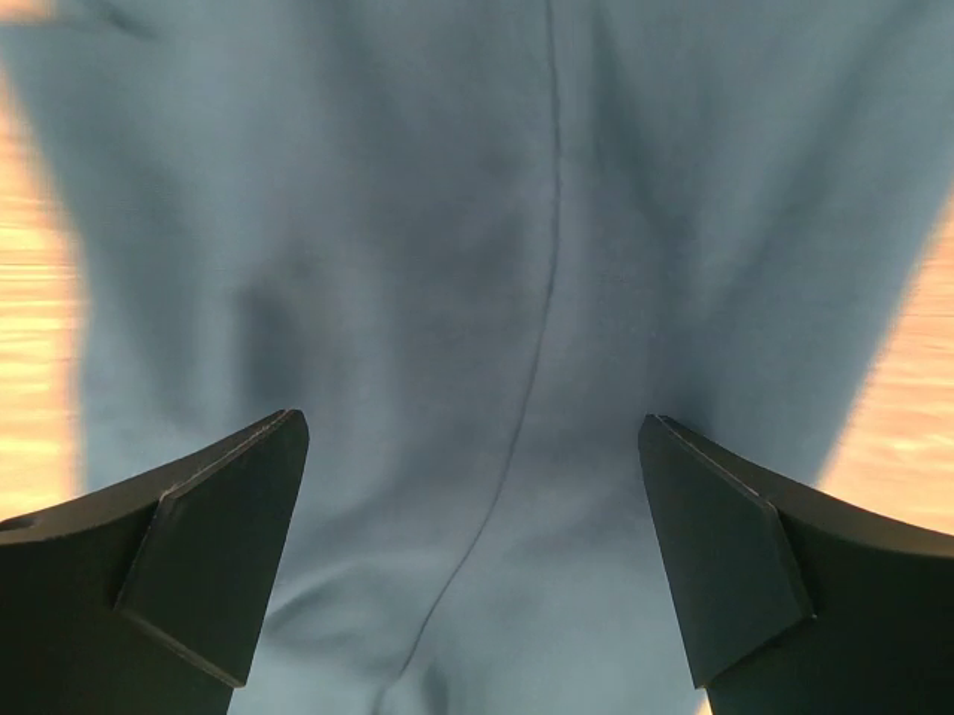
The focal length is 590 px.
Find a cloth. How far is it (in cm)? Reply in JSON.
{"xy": [479, 231], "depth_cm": 15.8}
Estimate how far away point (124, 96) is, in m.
0.16
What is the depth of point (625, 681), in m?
0.20
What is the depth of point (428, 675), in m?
0.21
